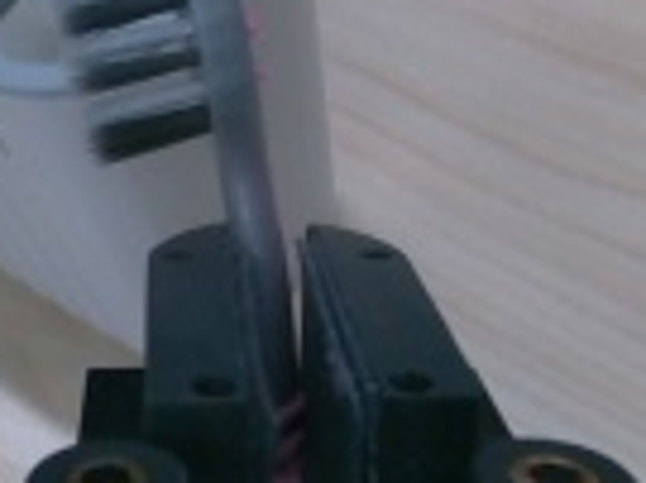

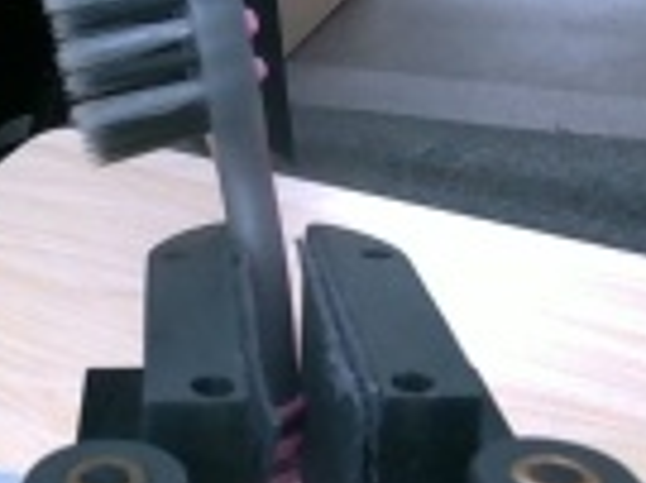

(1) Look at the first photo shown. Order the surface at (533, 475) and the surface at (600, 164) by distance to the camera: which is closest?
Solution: surface at (533, 475)
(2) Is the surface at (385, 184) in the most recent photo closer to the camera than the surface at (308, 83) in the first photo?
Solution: No.
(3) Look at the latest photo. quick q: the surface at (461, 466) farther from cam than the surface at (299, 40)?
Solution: No.
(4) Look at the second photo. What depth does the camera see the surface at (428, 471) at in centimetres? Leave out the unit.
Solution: 8.0
